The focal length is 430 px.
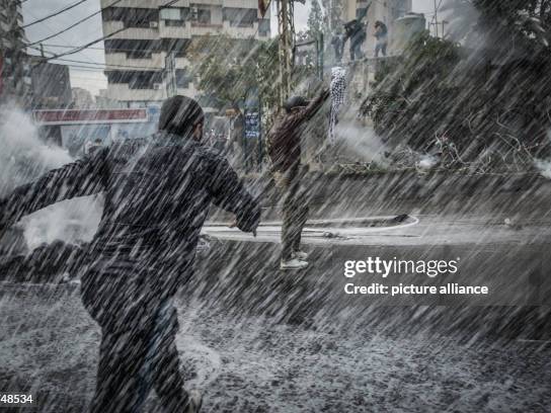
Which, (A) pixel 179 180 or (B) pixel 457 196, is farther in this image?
(B) pixel 457 196

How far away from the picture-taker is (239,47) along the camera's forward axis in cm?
2910

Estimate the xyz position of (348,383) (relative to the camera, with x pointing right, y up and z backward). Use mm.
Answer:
(497, -1197, -2878)

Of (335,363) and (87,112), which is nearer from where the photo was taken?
(335,363)

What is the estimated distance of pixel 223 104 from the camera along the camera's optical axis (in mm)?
29133

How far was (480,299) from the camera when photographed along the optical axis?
4132mm

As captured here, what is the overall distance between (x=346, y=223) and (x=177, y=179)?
6.71 meters

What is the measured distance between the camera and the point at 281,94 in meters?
10.9

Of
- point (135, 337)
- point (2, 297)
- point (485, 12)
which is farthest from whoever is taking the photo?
point (485, 12)

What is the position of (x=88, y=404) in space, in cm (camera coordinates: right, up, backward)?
(-120, -127, -274)

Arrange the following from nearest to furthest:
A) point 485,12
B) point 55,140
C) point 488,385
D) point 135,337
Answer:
point 135,337 → point 488,385 → point 485,12 → point 55,140

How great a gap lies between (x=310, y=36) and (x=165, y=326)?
3459cm

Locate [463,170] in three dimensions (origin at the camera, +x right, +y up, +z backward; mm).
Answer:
(6022, 1153, -13619)

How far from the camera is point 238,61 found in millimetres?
28553

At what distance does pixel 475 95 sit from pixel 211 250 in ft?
37.4

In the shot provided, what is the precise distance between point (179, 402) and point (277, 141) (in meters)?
3.53

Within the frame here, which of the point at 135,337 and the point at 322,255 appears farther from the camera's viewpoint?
the point at 322,255

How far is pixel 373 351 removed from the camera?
10.9 ft

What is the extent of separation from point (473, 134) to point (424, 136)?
1.59 meters

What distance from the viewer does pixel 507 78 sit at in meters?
13.5

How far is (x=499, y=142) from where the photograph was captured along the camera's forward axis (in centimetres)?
1366

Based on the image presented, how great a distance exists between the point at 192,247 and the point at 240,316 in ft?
6.86

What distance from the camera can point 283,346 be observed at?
3.45 m
